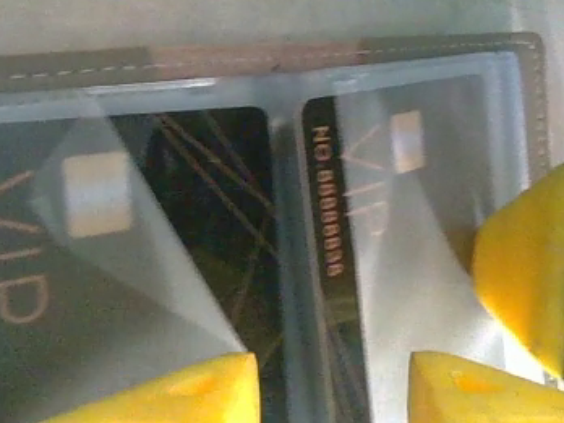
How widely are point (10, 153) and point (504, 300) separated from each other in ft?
0.276

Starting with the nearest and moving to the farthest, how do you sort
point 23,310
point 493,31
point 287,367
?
1. point 23,310
2. point 287,367
3. point 493,31

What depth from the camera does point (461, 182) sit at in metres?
0.129

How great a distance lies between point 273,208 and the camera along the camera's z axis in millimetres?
103

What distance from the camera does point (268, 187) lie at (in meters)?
0.102

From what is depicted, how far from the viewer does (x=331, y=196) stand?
0.350 ft

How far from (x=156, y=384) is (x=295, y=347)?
0.031 metres

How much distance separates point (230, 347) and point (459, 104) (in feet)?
0.221

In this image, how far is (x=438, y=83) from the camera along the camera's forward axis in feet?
0.408

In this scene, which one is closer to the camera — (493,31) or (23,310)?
(23,310)

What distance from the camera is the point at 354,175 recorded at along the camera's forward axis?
0.110 meters

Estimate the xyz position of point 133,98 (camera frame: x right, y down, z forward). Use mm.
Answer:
(-21, -17, 93)

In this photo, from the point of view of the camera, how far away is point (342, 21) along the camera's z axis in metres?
0.121

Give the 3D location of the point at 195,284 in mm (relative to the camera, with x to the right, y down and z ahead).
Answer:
(-13, 11, 98)

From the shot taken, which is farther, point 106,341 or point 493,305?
point 493,305

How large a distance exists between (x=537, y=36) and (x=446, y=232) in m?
0.065

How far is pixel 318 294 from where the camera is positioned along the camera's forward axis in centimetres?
10.8

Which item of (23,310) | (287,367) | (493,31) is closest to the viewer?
(23,310)

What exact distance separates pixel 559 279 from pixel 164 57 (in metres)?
0.072

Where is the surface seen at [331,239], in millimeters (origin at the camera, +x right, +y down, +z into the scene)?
(8, 4, 108)

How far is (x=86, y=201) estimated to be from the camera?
0.088 metres

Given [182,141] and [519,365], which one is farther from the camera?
[519,365]

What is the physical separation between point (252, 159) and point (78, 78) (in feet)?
0.094
